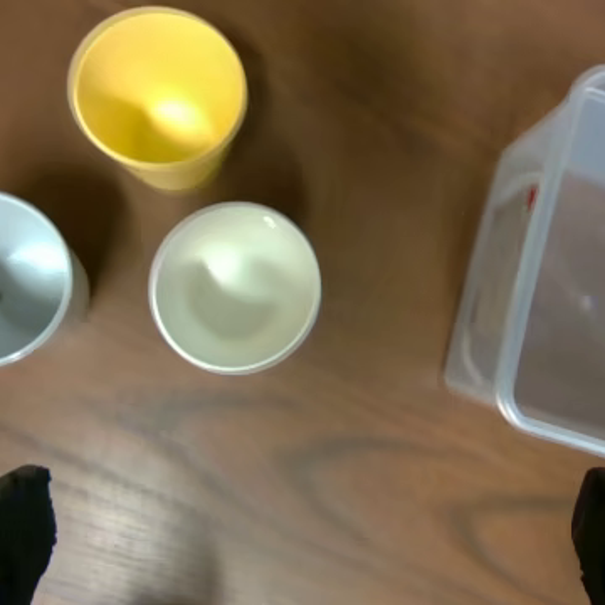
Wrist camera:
[request] To separate the yellow cup from the gripper, is it good advice to move the yellow cup toward the camera image's right?
[reply] no
[request] Someone who gets it right says the yellow cup is on which side of the gripper in the camera view, left or right?
[reply] left
